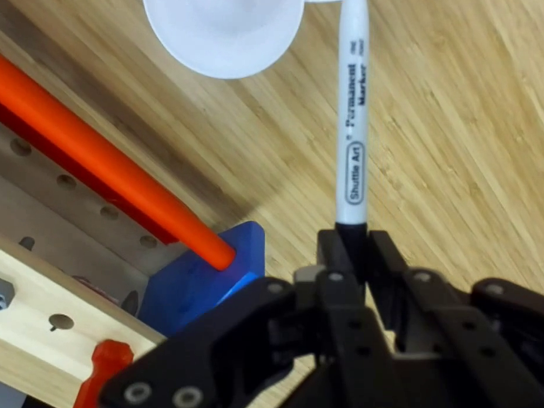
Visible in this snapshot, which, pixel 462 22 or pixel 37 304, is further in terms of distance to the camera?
pixel 462 22

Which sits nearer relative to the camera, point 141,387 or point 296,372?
point 141,387

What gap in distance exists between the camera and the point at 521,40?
0.286 m

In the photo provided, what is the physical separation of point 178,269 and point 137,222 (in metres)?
0.052

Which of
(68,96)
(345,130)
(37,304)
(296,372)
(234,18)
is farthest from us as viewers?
(296,372)

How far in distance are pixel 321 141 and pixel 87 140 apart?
163mm

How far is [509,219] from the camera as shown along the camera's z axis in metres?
0.374

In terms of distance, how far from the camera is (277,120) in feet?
1.040

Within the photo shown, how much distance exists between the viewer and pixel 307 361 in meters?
0.492

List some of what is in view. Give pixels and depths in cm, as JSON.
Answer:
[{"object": "marker", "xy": [352, 122], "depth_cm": 15.2}]

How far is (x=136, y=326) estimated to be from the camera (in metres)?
0.273

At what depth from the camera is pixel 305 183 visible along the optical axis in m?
0.350

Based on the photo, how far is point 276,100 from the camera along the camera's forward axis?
308 millimetres

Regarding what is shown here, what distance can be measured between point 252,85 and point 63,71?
0.127 metres

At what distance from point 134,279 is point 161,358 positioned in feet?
1.004

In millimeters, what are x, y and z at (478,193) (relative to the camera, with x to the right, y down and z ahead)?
(172, -9, 357)

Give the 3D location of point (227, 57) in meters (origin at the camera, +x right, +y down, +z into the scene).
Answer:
(-0.022, -0.071, 0.210)

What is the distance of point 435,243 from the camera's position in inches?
15.31
